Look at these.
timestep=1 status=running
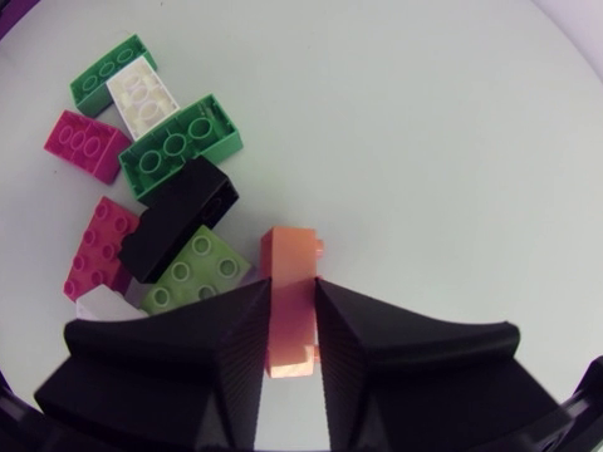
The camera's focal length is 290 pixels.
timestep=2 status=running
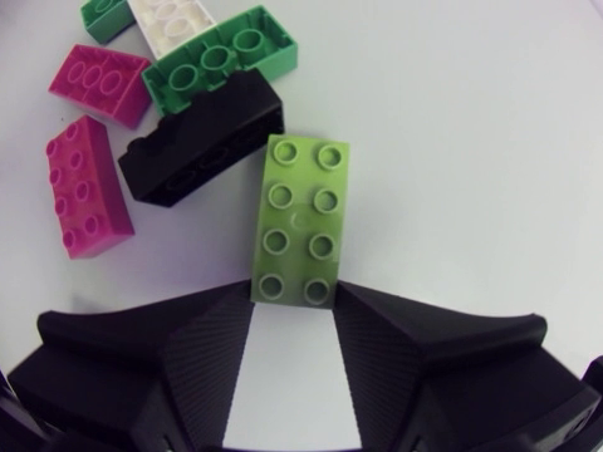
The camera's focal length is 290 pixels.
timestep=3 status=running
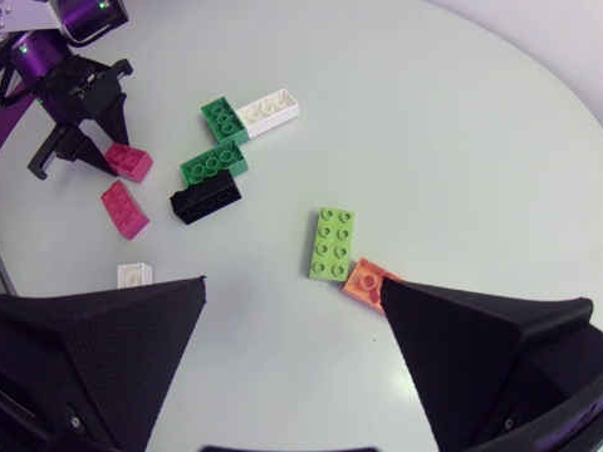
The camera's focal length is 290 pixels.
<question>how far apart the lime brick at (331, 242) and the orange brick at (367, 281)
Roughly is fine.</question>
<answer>About 45 millimetres.</answer>
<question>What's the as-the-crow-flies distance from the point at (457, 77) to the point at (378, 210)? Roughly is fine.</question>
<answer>About 267 millimetres.</answer>
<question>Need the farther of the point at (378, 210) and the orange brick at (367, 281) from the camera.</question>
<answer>The point at (378, 210).</answer>
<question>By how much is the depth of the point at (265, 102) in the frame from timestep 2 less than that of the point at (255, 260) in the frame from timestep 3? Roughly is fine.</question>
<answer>165 millimetres.</answer>
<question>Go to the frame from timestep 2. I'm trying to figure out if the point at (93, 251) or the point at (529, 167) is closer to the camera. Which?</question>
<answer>The point at (93, 251).</answer>
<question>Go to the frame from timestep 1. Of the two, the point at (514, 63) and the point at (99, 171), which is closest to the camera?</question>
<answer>The point at (99, 171).</answer>
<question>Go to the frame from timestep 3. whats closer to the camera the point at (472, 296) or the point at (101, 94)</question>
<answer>The point at (472, 296).</answer>
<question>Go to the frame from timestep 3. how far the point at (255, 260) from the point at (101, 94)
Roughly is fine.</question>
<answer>About 205 millimetres.</answer>
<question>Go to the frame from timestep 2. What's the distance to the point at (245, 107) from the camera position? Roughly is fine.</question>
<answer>About 93 millimetres.</answer>
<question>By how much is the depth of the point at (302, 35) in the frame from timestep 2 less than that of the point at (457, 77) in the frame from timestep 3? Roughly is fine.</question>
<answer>214 millimetres.</answer>
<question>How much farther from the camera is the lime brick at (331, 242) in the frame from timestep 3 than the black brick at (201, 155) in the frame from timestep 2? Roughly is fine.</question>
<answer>148 millimetres.</answer>
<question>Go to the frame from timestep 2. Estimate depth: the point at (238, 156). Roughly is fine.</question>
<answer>About 114 millimetres.</answer>
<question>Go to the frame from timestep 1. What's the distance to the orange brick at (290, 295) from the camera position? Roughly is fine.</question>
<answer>About 139 millimetres.</answer>
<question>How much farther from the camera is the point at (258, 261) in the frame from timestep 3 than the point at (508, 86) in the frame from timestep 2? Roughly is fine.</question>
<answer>129 millimetres.</answer>
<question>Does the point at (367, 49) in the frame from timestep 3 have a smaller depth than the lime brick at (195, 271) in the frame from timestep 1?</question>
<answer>Nope.</answer>
